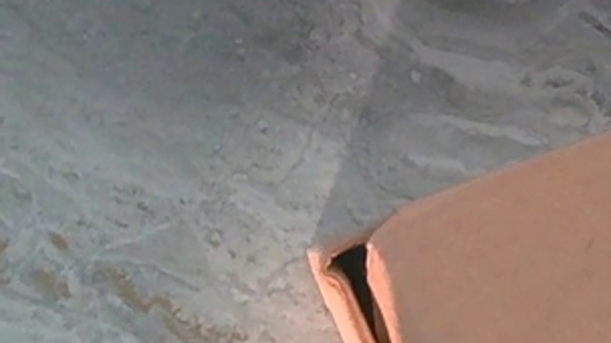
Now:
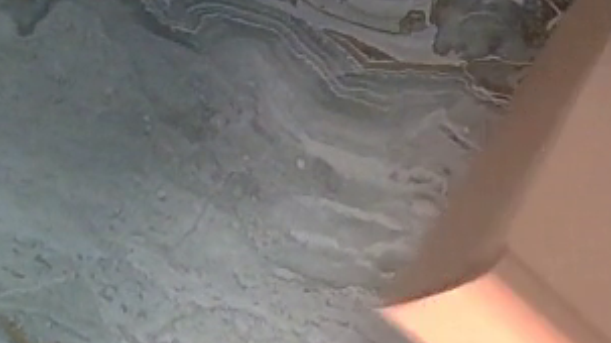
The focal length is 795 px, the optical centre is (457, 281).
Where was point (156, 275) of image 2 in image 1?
[263, 215]
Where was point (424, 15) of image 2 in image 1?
out of view
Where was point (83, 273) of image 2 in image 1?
[187, 218]
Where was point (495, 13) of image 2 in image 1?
out of view
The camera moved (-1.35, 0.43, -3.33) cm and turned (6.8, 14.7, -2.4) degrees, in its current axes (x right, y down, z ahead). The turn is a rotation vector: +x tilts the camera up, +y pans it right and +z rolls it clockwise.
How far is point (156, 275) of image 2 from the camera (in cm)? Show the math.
In image 1: (263, 215)
Lens distortion: small
Without the rotation = (263, 215) rotated by (-6.8, -14.7, 2.4) degrees = (29, 295)
Shift in x = 29 − 156 = -127 px
Pixels from centre = 29 − 457 = -428 px
Depth = (focal length × move right − pixels from centre × move ahead) / shift = (795 × (-1.35) − (-428) × (-3.33)) / (-127) = (-1073.25 − 1425.24) / (-127) = -2498.49 / (-127) = 19.7 cm
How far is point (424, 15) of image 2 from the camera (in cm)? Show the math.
In image 1: out of view, so can't triangulate
Estimated depth ≈ 23.7 cm
